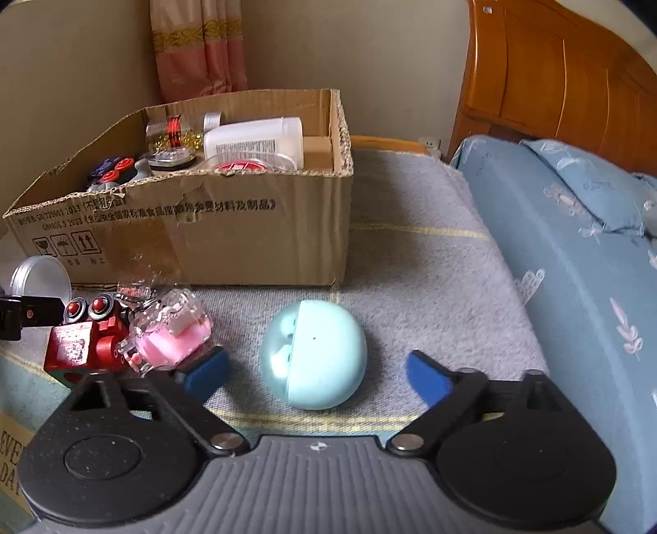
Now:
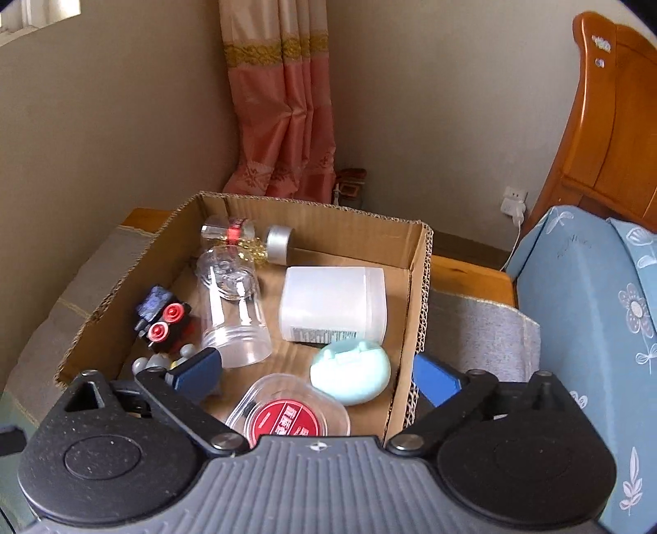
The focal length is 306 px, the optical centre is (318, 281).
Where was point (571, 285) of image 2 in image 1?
[494, 191]
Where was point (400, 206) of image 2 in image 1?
hidden
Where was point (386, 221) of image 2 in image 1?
[300, 94]
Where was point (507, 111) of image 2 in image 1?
[408, 69]
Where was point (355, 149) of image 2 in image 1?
hidden
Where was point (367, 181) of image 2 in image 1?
hidden
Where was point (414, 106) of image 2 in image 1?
[322, 77]
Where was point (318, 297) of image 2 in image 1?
[249, 125]
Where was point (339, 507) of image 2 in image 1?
on the gripper
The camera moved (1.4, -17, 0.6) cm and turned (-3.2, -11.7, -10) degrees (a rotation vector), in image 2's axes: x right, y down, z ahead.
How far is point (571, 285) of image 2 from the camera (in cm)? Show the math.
Match in image 1: (494, 191)
Lens distortion: too large to triangulate
Depth ≈ 50.1 cm
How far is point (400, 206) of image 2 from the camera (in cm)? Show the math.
Match in image 1: hidden, so can't triangulate
Depth ≈ 105.5 cm
